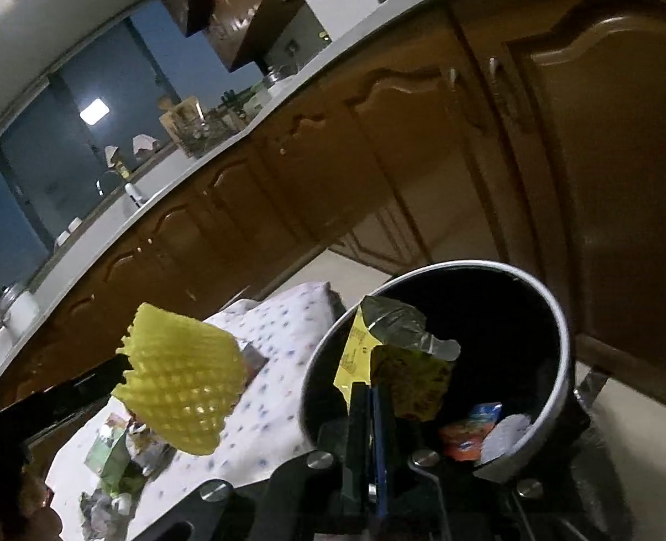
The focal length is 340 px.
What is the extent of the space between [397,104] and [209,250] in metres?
1.280

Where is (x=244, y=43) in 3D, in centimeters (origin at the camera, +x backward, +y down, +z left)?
(-154.1, -126.2, 51.8)

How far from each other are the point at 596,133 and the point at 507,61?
14.1cm

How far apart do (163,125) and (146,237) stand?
91.8 centimetres

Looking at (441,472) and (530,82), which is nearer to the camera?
(441,472)

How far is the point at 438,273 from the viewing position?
28.9cm

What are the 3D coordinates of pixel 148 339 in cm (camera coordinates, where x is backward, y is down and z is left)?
(-16.7, 3.5, 10.3)

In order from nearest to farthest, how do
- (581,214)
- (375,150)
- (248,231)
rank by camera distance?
(581,214) < (375,150) < (248,231)

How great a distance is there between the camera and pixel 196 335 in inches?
7.20

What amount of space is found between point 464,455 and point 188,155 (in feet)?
6.687

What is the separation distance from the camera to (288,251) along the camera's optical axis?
5.819ft

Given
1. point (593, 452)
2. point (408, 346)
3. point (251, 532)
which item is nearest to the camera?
point (251, 532)

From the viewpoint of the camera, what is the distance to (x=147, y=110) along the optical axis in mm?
1860

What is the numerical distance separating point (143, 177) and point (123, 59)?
976mm

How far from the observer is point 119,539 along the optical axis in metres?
0.248

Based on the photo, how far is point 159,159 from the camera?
183.3 cm

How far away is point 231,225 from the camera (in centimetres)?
162.8

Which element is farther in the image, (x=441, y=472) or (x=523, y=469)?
(x=523, y=469)

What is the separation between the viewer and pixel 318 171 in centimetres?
114.0

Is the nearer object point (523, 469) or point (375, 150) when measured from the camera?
point (523, 469)

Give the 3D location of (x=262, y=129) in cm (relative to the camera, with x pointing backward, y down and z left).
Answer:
(-131.0, -58.4, 29.7)

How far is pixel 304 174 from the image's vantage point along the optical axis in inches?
50.56

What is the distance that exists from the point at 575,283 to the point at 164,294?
5.460 ft
